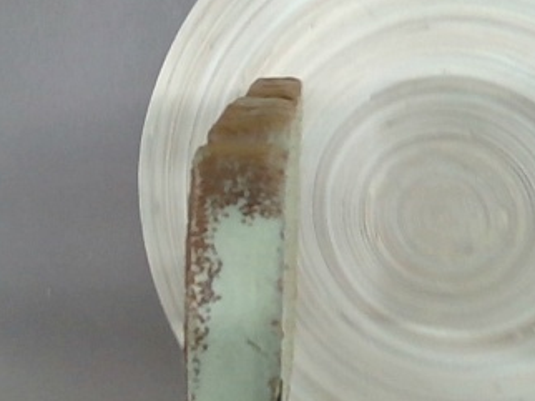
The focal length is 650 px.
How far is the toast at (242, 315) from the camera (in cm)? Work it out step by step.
True size ≈ 1.9 cm
Edges: (186, 313), (285, 318)
Apparent size = √((285 − 186)² + (318 − 313)²) = 99 px
Depth = focal length × true size / apparent size = 650 × 1.9 / 99 = 12.5 cm
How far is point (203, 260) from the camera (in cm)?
11.4
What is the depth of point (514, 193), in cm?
28.9
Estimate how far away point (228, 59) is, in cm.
31.7
